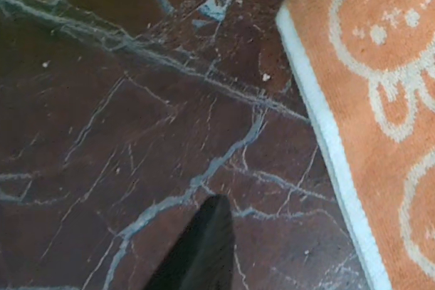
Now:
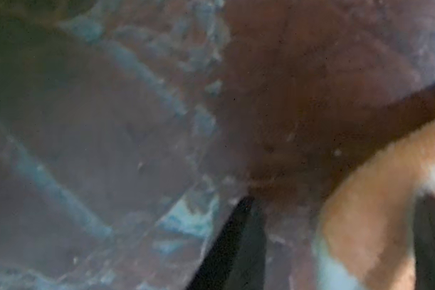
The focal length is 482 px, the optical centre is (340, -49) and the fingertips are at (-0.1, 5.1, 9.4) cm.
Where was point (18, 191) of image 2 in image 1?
out of view
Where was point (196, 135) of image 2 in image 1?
out of view
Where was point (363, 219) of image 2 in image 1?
[308, 5]
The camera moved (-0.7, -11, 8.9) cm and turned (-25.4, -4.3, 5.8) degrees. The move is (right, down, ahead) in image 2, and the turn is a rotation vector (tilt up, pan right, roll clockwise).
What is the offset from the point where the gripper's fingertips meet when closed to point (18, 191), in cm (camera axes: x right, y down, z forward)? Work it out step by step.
In image 1: out of view, so can't triangulate
Estimated depth ≈ 9.5 cm
Right of the camera ≈ -6.4 cm
Down from the camera ≈ 4.4 cm
Offset = (right, down, depth) - fingertips = (-6.4, 4.4, 9.5) - (-0.1, 5.1, 9.4) = (-6.3, -0.7, 0.1) cm
If I closed now, would that point be between the fingertips? no
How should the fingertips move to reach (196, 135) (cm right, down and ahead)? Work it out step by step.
In image 1: out of view, so can't triangulate
Estimated depth ≈ 9.3 cm
Right of the camera ≈ -2.8 cm
Down from the camera ≈ 3.3 cm
Offset = (right, down, depth) - fingertips = (-2.8, 3.3, 9.3) - (-0.1, 5.1, 9.4) = (-2.7, -1.8, -0.1) cm
If I closed now, would that point be between the fingertips? maybe
